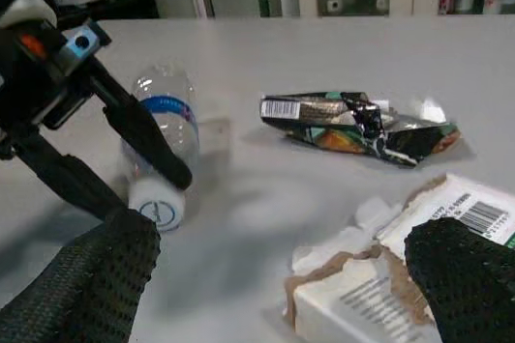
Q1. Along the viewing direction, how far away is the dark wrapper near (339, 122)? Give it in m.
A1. The z-distance from the camera to the dark wrapper near (339, 122) is 0.262 m.

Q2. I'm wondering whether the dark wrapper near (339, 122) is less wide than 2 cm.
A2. no

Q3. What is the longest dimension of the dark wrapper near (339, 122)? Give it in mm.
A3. Tip to tip, the dark wrapper near (339, 122) measures about 136 mm.

